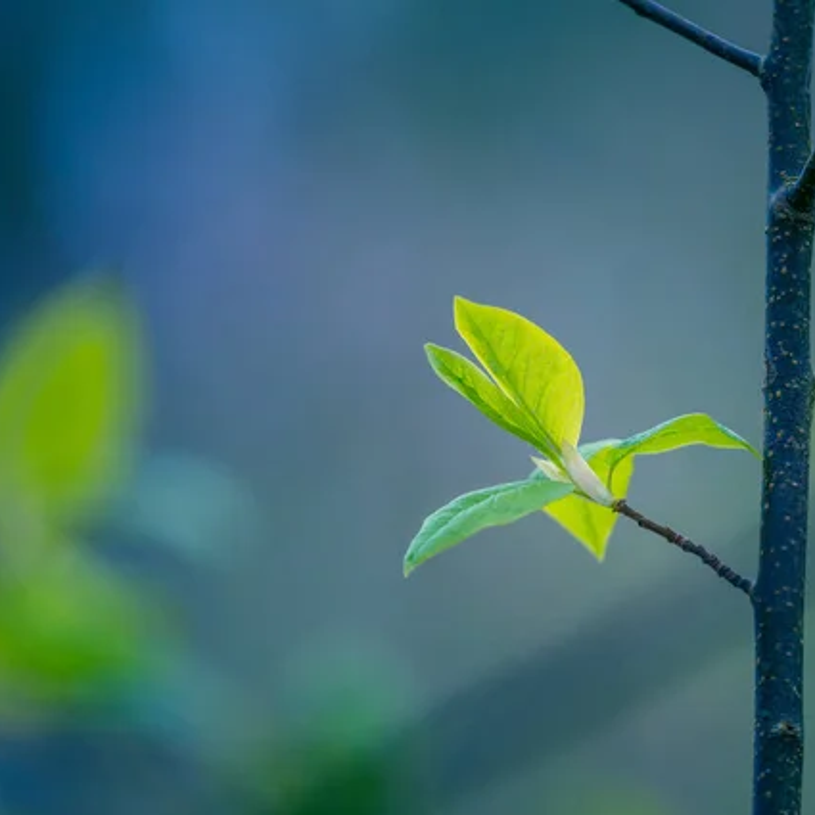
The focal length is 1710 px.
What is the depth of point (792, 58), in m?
0.33
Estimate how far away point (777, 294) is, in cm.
32.1
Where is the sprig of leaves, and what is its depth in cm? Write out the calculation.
Position in the image: (543, 424)
Edge pixels: (424, 348), (628, 489)
Size in the image = √((628 − 424)² + (489 − 348)²) = 248 px
Actual size ≈ 4.6 cm
Distance from the camera = focal length × actual size / size in the image = 1710 × 4.6 / 248 = 31.7 cm
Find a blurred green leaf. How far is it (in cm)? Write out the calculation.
Position in the image: (56, 411)
Edge pixels: (10, 532), (108, 279)
Size in the image = √((108 − 10)² + (532 − 279)²) = 271 px
Actual size ≈ 5.9 cm
Distance from the camera = focal length × actual size / size in the image = 1710 × 5.9 / 271 = 37.2 cm
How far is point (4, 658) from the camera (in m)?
0.38
